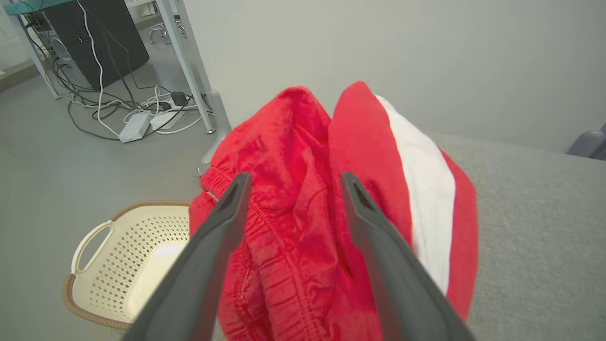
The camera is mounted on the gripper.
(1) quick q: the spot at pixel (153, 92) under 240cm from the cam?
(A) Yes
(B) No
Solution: A
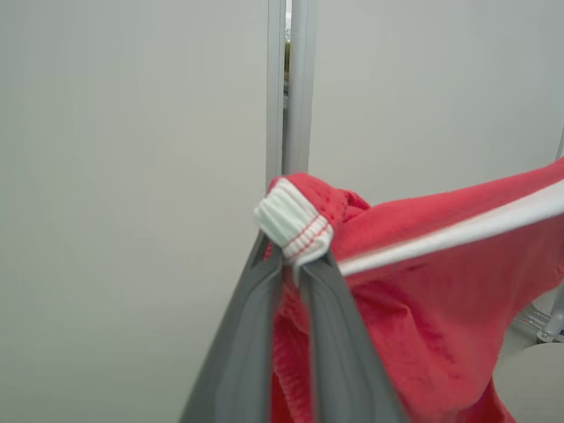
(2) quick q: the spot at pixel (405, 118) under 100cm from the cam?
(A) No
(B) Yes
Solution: B
